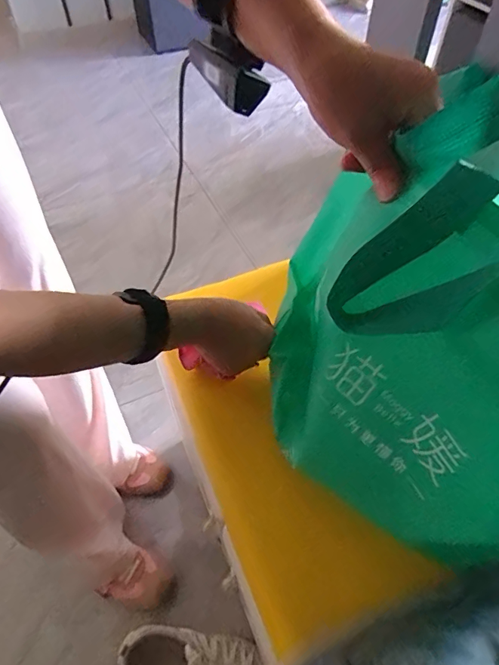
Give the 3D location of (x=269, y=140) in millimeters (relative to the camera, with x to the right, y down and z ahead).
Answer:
(81, -780, 1769)

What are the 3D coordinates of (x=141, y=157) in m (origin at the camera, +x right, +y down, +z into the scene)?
(-0.438, -0.713, 1.797)

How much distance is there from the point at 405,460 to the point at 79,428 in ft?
1.869

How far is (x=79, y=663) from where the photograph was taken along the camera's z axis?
750 mm

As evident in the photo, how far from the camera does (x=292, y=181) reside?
1.722 m

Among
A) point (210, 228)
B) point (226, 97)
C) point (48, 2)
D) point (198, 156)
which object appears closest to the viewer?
point (226, 97)

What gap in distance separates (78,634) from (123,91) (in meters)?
2.042

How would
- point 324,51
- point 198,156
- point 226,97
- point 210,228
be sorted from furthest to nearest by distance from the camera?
point 198,156 > point 210,228 > point 226,97 > point 324,51

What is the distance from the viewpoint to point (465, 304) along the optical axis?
24.4cm

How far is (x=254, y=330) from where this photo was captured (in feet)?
1.541

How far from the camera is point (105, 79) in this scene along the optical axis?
6.577 feet

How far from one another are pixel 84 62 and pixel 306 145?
3.709 ft

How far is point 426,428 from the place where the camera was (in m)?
0.315

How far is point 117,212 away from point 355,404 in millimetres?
1704

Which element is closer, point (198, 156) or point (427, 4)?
point (427, 4)

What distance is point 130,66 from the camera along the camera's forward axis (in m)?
2.081

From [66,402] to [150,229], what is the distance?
1265 millimetres

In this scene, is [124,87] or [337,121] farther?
[124,87]

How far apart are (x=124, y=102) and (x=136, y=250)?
68.3 cm

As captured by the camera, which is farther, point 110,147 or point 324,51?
point 110,147

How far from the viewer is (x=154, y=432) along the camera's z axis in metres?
0.996

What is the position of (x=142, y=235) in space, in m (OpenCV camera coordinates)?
(-0.443, -0.404, 1.831)

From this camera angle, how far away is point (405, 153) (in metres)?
0.255
